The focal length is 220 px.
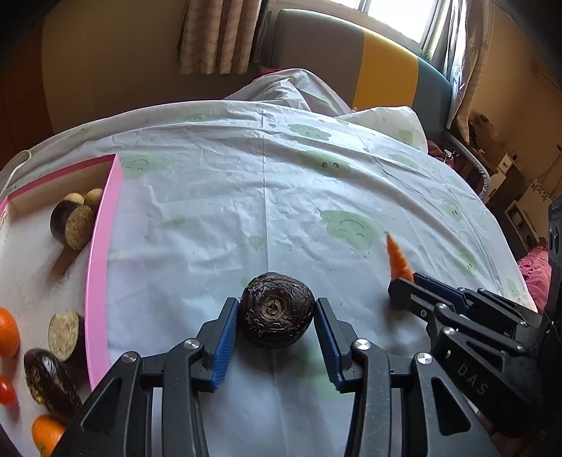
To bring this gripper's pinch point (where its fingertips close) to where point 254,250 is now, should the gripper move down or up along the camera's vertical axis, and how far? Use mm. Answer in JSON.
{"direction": "up", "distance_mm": 32}

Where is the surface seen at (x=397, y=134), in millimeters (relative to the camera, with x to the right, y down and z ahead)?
(340, -314, 478)

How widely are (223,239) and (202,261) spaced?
24 mm

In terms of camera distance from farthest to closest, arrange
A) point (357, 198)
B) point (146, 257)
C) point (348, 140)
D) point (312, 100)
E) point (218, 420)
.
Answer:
1. point (312, 100)
2. point (348, 140)
3. point (357, 198)
4. point (146, 257)
5. point (218, 420)

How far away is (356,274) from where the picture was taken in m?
0.163

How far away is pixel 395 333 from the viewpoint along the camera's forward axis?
0.135m

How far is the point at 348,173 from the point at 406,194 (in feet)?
0.292

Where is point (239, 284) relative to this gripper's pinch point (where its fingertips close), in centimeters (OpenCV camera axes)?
(-2.4, -0.9, 1.0)

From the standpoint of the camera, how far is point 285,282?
0.122 m

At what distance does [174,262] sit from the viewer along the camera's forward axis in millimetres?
139

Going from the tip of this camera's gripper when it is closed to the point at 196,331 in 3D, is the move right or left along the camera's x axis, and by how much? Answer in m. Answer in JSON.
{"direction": "left", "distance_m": 0.047}

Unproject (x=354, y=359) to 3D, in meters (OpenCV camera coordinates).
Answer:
(0.031, 0.045, 0.074)

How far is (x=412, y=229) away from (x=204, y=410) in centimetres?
25.5

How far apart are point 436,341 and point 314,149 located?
248mm

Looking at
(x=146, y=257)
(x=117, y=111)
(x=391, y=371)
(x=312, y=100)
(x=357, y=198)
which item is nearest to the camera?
(x=391, y=371)

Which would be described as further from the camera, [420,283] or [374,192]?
[374,192]

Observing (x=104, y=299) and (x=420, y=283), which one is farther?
(x=420, y=283)

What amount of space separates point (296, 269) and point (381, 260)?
0.269ft

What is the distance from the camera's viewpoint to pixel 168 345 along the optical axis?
0.349 feet

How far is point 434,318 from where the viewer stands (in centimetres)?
9.1

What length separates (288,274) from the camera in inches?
5.99

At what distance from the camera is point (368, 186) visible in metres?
0.238

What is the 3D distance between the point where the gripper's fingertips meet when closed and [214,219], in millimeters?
84

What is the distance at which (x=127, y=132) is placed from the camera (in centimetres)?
21.9

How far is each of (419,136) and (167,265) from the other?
27.75 inches

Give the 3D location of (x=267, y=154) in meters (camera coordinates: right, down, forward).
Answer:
(-0.010, -0.105, 0.235)

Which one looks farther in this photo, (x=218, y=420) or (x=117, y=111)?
(x=117, y=111)
